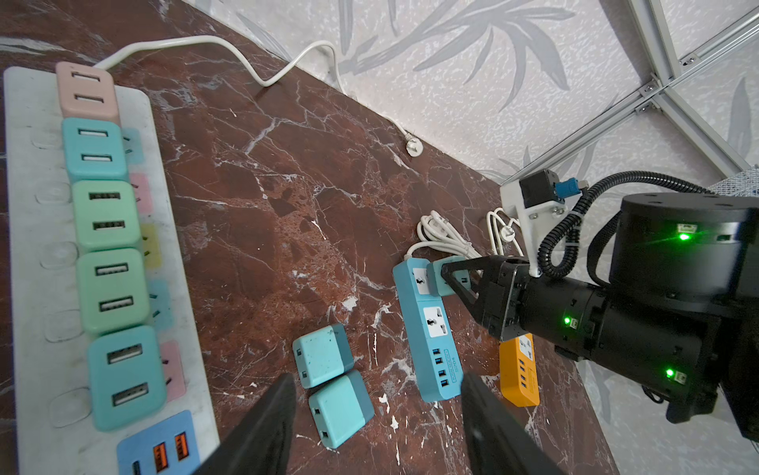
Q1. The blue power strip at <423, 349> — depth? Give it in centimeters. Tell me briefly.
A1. From the lens, the blue power strip at <423, 349> is about 31.2 cm away.

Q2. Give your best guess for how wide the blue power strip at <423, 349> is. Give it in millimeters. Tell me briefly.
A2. Side to side, the width of the blue power strip at <423, 349> is about 54 mm.

